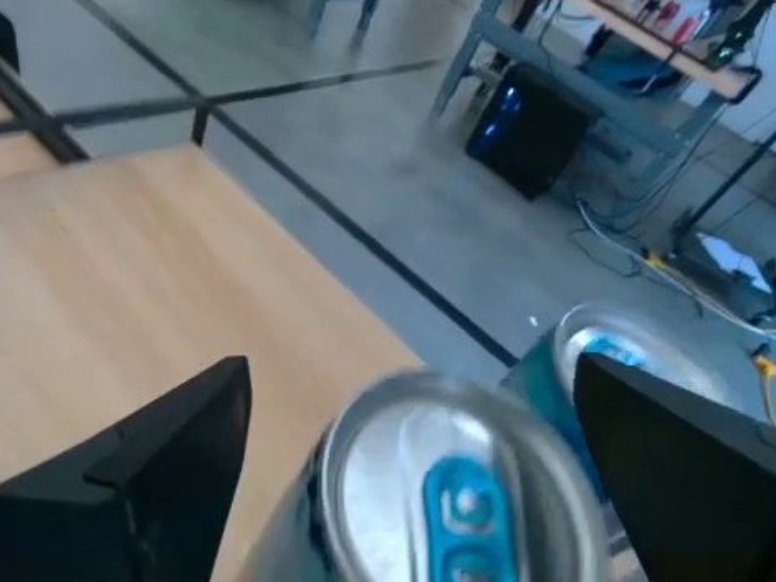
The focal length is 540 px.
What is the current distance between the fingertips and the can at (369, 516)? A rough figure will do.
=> Around 3 cm to the can at (369, 516).
